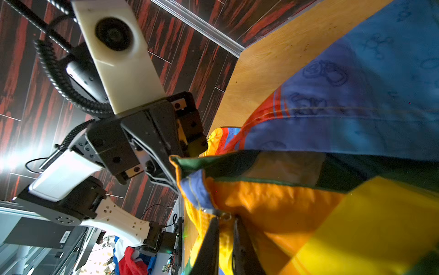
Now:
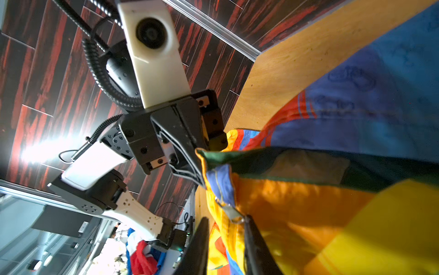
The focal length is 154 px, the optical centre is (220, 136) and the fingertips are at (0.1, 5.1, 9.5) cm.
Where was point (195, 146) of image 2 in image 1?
[169, 153]
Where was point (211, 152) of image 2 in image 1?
[185, 159]
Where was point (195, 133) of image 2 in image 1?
[170, 140]
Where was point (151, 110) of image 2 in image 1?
[122, 116]
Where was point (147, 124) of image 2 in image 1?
[118, 132]
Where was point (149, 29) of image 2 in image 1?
[111, 30]
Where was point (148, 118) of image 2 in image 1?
[118, 125]
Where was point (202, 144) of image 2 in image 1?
[176, 150]
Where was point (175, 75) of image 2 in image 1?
[147, 78]
